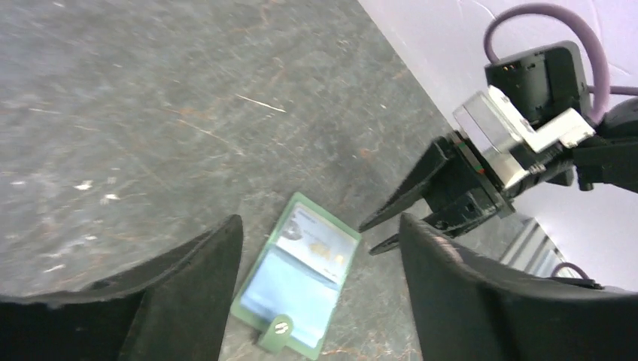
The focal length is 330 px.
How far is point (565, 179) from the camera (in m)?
0.30
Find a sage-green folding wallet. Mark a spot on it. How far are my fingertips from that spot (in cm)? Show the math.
Where the fingertips would meet: pixel (319, 222), depth ≈ 14.9 cm
Sage-green folding wallet: pixel (284, 304), depth ≈ 33.3 cm
Forward = object depth - fingertip depth = 33.3 - 14.9 = 18.4 cm
Right of the fingertips ≈ -3.8 cm
Down from the fingertips ≈ 10.7 cm
Straight-line distance = sqrt(forward^2 + right^2 + down^2) = sqrt(18.4^2 + (-3.8)^2 + 10.7^2) = 21.6 cm
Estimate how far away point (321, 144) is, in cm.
46.9
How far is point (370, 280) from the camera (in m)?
0.41
